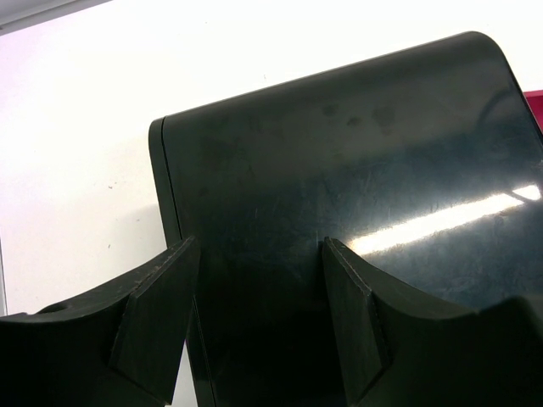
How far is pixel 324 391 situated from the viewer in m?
0.140

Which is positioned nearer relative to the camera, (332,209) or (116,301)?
(116,301)

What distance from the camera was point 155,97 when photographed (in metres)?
0.384

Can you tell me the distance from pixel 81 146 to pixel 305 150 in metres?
0.324

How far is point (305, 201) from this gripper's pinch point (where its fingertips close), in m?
0.030

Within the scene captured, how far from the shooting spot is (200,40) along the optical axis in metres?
0.395

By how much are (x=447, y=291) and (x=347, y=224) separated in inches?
2.02

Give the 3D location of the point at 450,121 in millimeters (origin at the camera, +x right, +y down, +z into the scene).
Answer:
(84, -39, 158)

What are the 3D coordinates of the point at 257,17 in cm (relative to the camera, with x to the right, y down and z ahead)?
(-2.1, -22.3, 39.4)

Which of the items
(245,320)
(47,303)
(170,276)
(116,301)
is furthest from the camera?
(47,303)

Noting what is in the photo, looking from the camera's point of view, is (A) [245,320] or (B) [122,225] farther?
(B) [122,225]

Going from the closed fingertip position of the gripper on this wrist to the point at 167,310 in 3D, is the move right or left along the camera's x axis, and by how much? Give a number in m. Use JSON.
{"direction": "left", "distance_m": 0.029}

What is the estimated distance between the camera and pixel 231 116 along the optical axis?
172 millimetres

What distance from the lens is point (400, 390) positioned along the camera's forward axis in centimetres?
6.6

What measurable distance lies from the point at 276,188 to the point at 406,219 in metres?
0.062

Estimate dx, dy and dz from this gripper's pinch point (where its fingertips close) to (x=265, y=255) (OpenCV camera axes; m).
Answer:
(0.002, 0.005, 0.004)

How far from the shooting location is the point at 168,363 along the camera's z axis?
110 millimetres

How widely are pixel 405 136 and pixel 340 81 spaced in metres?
0.044

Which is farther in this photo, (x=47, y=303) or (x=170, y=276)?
(x=47, y=303)

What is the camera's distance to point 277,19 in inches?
15.38

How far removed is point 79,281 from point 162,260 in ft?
0.958

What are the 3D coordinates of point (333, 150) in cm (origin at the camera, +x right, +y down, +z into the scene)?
(2.8, -2.6, 16.1)

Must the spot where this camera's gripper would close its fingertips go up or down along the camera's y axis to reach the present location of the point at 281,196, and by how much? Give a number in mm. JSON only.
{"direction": "up", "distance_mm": 22}

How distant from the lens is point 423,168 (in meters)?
0.155

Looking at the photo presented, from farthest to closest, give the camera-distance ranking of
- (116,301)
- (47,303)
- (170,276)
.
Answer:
(47,303), (170,276), (116,301)

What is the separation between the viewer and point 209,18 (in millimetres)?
401

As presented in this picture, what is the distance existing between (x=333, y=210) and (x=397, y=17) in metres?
0.330
